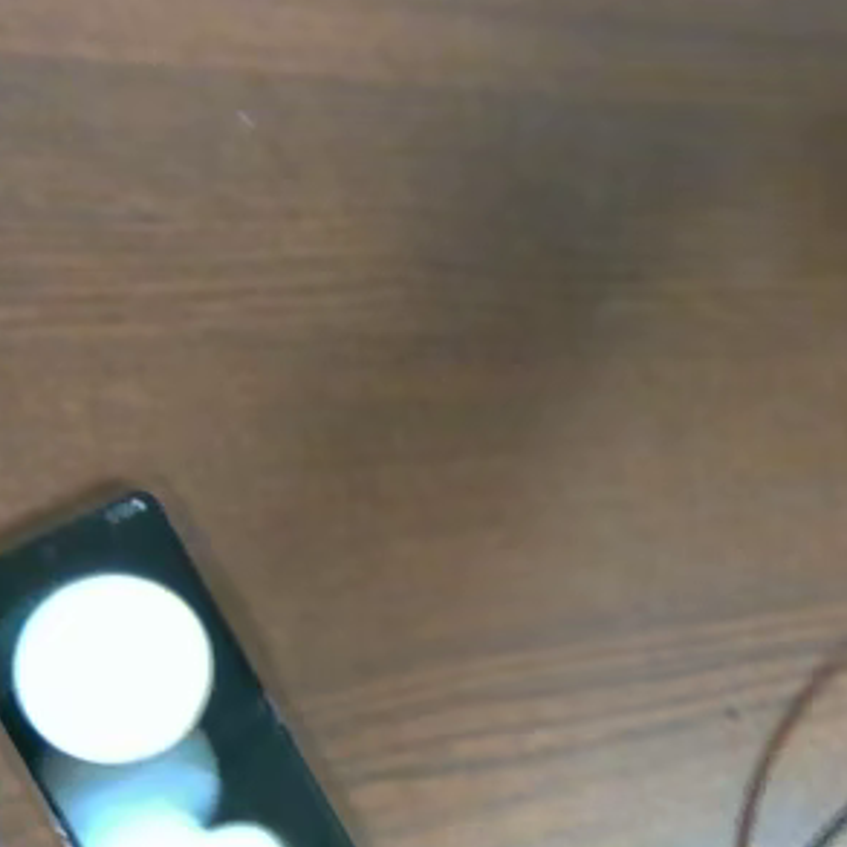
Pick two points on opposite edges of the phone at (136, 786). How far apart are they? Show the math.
Physical size ≈ 6.9 cm
Edge pixels: (63, 829), (273, 709)
Size in the image = √((273 − 63)² + (829 − 709)²) = 242 px
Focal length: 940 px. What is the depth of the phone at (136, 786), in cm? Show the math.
Depth = focal length × physical size ÷ size in the image = 940 × 6.9 ÷ 242 = 26.8 cm
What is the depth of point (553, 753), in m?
0.338
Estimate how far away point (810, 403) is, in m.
0.422
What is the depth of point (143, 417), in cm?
30.9
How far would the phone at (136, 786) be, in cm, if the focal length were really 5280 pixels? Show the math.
Depth = focal length × physical size ÷ size in the image = 5280 × 6.9 ÷ 242 = 150.5 cm
